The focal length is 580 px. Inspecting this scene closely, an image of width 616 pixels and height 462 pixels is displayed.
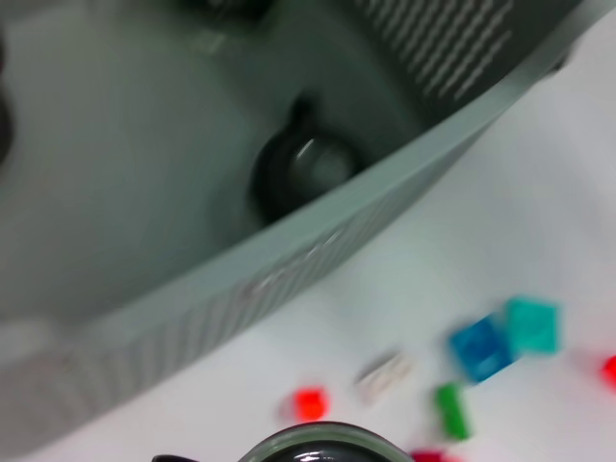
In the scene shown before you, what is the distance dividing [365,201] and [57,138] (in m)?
0.232

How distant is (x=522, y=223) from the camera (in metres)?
0.412

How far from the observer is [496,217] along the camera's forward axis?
1.342ft

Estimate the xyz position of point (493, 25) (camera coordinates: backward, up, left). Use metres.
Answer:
(-0.332, 0.118, -0.107)

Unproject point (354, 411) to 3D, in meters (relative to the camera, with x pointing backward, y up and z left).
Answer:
(-0.336, -0.101, -0.030)

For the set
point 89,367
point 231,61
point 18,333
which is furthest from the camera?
point 231,61

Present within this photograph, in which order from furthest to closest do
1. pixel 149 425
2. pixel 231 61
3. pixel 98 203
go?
pixel 231 61, pixel 98 203, pixel 149 425

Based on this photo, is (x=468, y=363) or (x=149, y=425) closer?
(x=149, y=425)

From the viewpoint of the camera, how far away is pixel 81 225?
0.341m

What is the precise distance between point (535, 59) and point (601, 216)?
241mm

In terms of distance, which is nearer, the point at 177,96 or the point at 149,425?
the point at 149,425

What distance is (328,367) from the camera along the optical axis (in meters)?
0.343

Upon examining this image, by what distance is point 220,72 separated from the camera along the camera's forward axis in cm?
40.1

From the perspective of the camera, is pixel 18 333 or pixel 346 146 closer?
pixel 18 333

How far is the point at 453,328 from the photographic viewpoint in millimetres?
370

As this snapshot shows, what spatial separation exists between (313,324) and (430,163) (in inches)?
6.26

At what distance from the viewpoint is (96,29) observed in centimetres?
39.2

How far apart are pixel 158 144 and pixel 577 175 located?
0.994 ft

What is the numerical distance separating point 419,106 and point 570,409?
218mm

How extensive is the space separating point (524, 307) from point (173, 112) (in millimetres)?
257

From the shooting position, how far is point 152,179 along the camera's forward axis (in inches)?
14.22

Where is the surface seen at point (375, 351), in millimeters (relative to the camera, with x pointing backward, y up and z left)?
(-353, -70, -44)

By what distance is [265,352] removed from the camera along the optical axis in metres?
0.338
